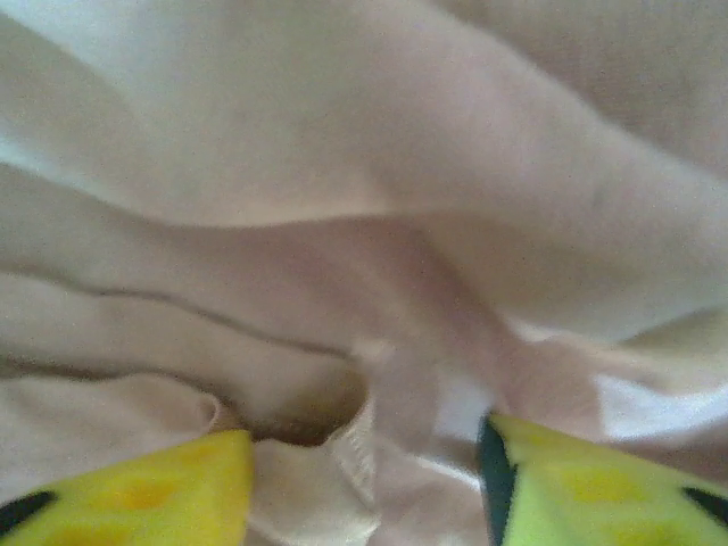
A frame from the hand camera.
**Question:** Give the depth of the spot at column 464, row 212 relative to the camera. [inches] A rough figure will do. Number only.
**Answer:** 3

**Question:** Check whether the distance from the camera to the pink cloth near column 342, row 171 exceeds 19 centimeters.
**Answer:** no

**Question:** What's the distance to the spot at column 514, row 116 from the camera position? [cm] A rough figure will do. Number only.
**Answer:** 8

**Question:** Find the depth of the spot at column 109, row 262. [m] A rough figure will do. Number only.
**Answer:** 0.09

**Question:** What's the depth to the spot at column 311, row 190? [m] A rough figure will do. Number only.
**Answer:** 0.08

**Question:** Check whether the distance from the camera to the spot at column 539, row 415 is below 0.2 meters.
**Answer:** yes

